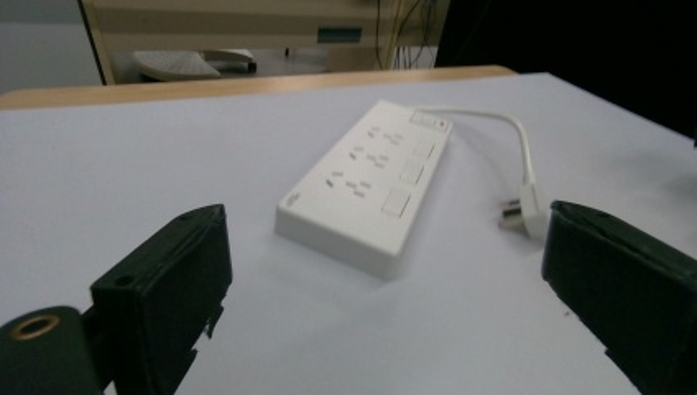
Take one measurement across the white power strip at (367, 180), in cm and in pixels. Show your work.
Physical size ≈ 8.4 cm
Edge pixels: (319, 162), (422, 202)
Size in the image = √((422 − 319)² + (202 − 162)²) = 110 px
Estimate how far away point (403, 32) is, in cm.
165.8
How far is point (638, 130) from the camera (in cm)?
50.0
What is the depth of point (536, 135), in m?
0.44
